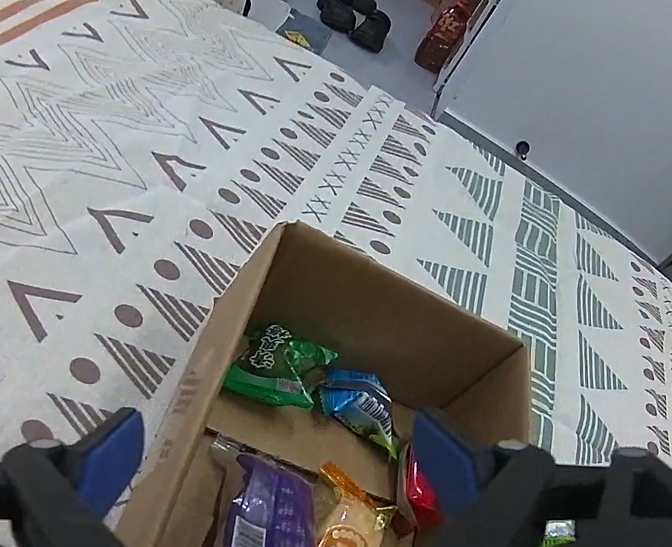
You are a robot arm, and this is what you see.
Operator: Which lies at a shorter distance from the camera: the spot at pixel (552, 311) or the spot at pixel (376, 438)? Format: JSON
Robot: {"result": "spot at pixel (376, 438)"}
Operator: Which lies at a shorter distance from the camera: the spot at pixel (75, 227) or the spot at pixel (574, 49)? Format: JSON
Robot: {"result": "spot at pixel (75, 227)"}
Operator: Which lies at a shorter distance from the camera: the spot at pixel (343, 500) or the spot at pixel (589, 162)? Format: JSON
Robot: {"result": "spot at pixel (343, 500)"}
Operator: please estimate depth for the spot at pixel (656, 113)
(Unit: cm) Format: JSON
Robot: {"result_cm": 135.4}
